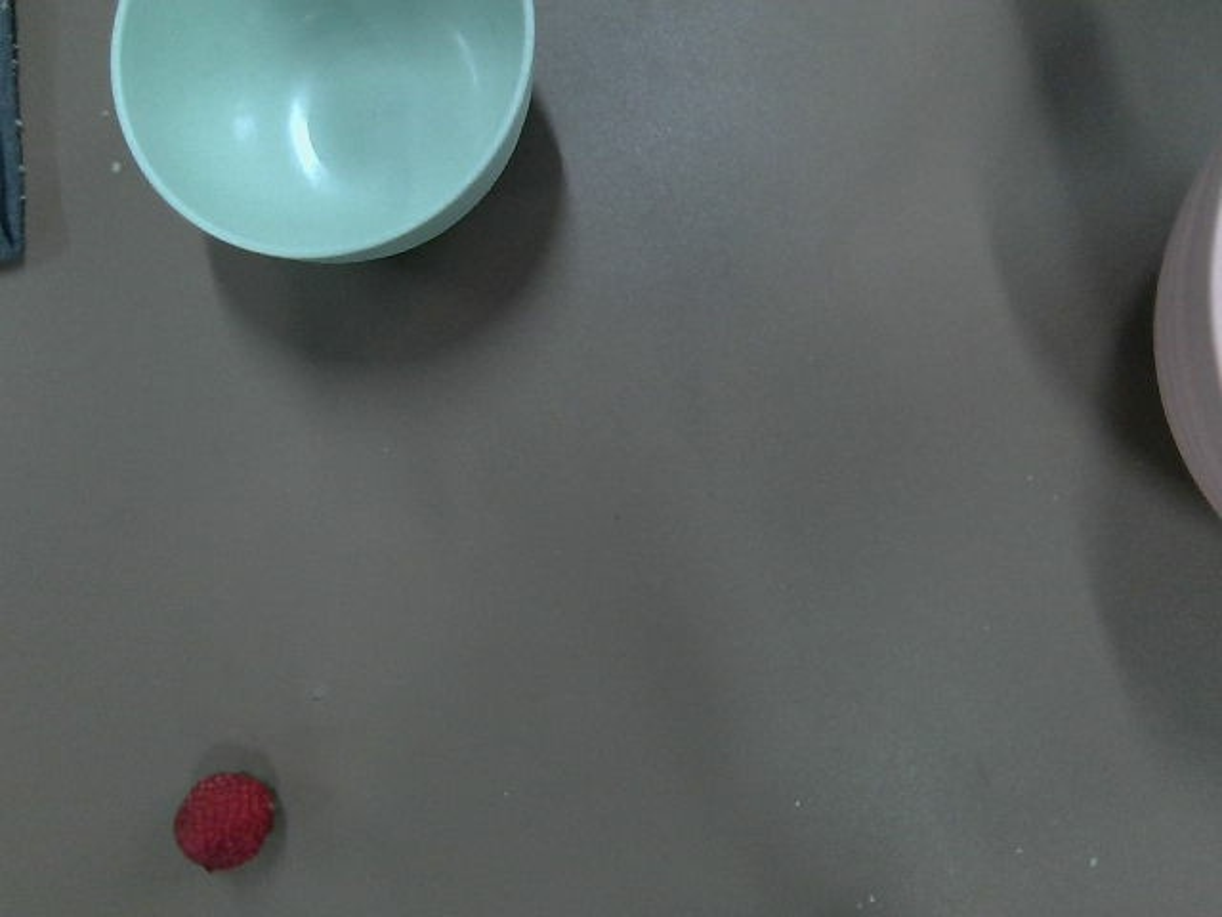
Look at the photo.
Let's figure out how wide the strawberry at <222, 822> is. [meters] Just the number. 0.029
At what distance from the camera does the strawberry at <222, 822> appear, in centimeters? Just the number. 29.2
